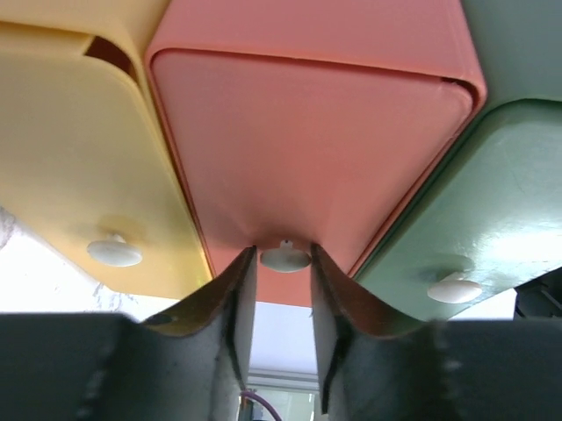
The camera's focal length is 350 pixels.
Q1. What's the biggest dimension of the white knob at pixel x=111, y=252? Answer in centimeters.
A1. 1.8 centimeters

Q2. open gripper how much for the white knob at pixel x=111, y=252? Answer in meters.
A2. 0.013 meters

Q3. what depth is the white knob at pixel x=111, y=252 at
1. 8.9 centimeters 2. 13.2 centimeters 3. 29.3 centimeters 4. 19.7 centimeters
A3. 2

